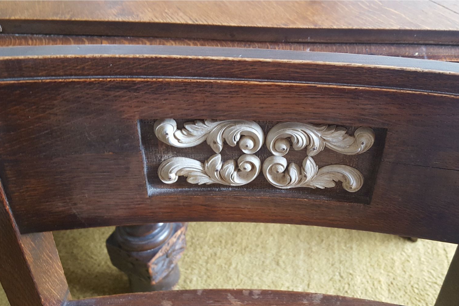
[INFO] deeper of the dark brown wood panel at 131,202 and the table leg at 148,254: The table leg.
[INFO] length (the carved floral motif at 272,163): 14.2 centimetres.
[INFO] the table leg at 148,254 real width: 9.9 centimetres.
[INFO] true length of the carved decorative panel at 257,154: 16.3 centimetres.
